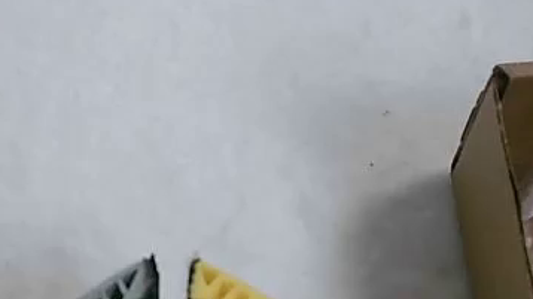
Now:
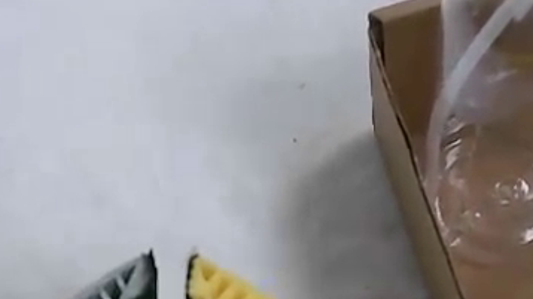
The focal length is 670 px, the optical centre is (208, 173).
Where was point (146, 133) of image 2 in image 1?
[221, 122]
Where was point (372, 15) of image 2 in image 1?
[500, 68]
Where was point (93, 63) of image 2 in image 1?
[178, 40]
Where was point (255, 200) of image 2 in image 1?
[320, 212]
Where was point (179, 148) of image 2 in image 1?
[252, 144]
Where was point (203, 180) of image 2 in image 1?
[271, 182]
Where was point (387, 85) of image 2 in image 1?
[504, 135]
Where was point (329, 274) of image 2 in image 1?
out of view
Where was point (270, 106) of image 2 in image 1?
[349, 125]
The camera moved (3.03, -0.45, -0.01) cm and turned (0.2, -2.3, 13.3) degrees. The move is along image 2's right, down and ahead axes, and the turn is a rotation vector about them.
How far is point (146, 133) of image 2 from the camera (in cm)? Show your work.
In image 1: (221, 122)
Lens distortion: small
Corrected for the turn = (221, 122) rotated by (-0.2, 2.3, -13.3) degrees = (236, 120)
Disparity in x = 236 - 146 = 90 px
Pixels from centre = 236 - 208 = 28 px
Depth = (focal length * move right - pixels from centre * move ahead) / disparity = (670 * 3.03 - 28 * (-0.01)) / 90 = (2030.1 - (-0.28)) / 90 = 2030.38 / 90 = 22.6 cm
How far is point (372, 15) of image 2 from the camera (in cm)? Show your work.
In image 1: (500, 68)
Lens distortion: small
Corrected for the turn = (500, 68) rotated by (-0.2, 2.3, -13.3) degrees = (500, 0)
Disparity in x = 500 - 372 = 128 px
Pixels from centre = 500 - 208 = 292 px
Depth = (focal length * move right - pixels from centre * move ahead) / disparity = (670 * 3.03 - 292 * (-0.01)) / 128 = (2030.1 - (-2.92)) / 128 = 2033.02 / 128 = 15.9 cm
